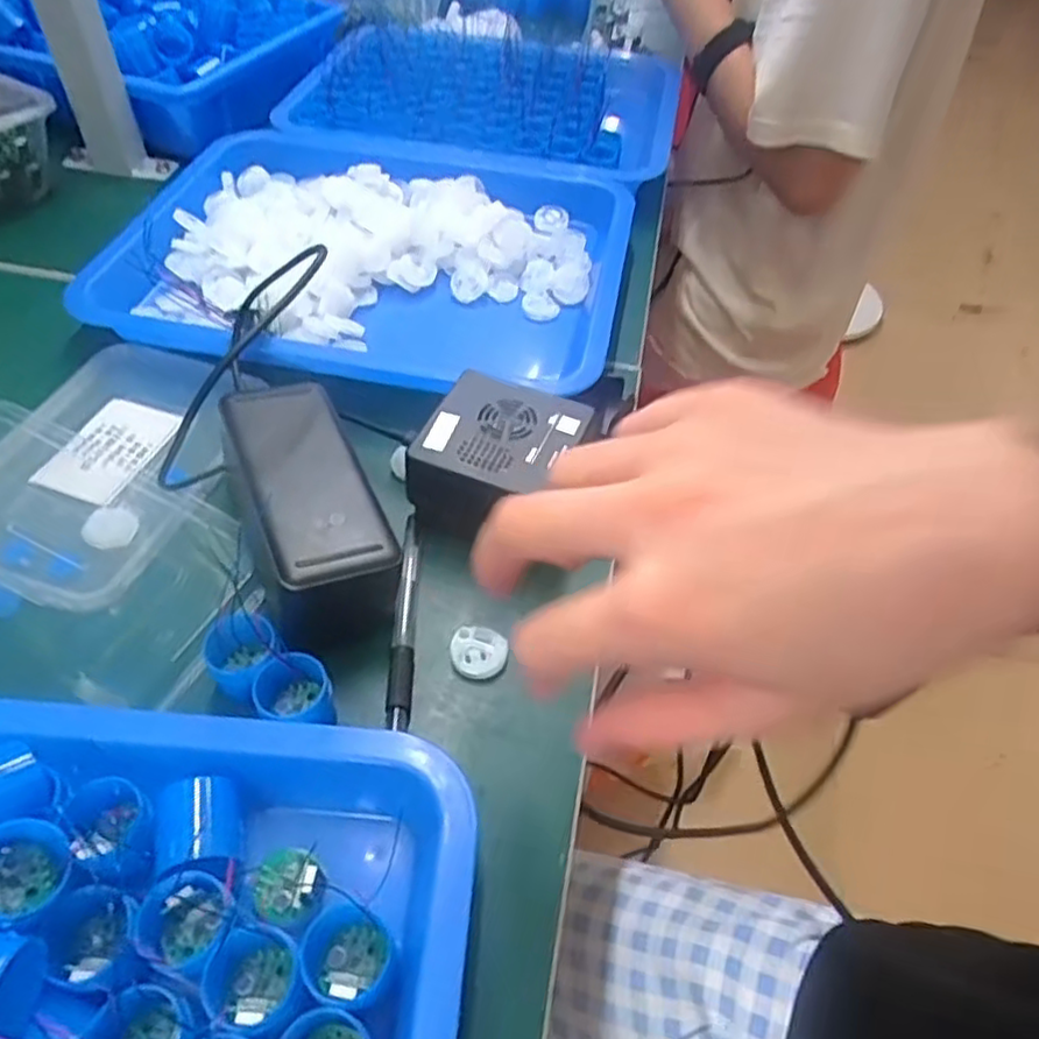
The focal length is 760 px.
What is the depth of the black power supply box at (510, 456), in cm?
39.2
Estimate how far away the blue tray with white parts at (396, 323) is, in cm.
52.9
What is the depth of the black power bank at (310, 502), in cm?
36.4
